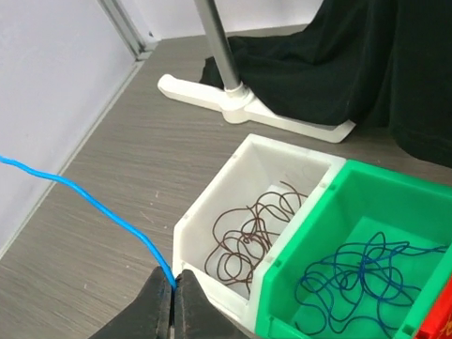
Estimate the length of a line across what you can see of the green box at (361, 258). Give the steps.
Actual span ≈ 11.8 cm
Opposite edges: (303, 223), (433, 303)
Span in the image = √((433 − 303)² + (303 − 223)²) = 153 px
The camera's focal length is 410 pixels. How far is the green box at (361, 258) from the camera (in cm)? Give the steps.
Depth = focal length × actual span / span in the image = 410 × 11.8 / 153 = 31.6 cm
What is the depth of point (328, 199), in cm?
36.6
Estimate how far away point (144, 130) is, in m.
0.702
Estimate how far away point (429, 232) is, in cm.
36.8
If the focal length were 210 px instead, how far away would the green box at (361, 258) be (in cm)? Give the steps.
Depth = focal length × actual span / span in the image = 210 × 11.8 / 153 = 16.2 cm
